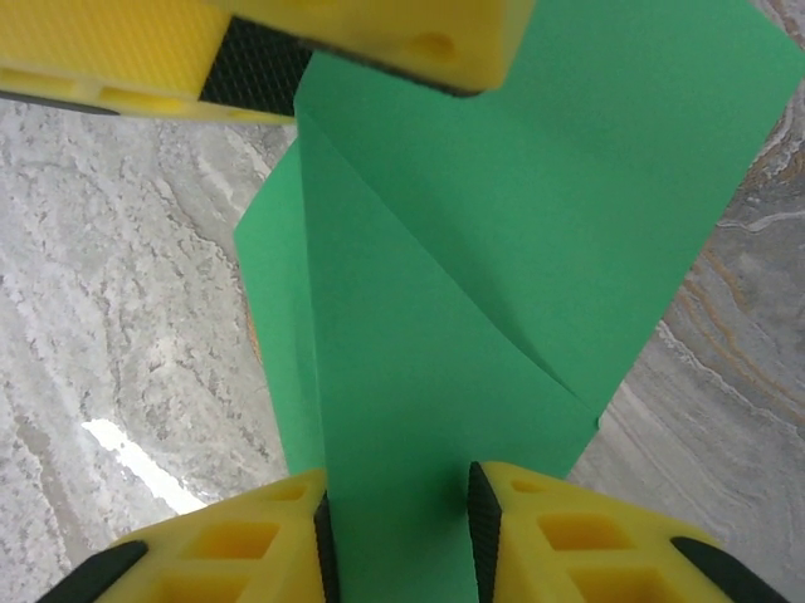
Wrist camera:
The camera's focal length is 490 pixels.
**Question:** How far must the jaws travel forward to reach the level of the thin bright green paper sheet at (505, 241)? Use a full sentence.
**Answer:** The along-axis distance from the fingertips to the thin bright green paper sheet at (505, 241) works out to 3.7 cm.

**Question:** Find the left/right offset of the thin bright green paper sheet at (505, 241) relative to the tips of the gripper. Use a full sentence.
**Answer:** The TCP must translate sideways to align with the thin bright green paper sheet at (505, 241), by 2.2 cm right.

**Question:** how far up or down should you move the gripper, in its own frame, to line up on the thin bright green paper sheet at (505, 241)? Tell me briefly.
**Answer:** It's 3.7 cm up.

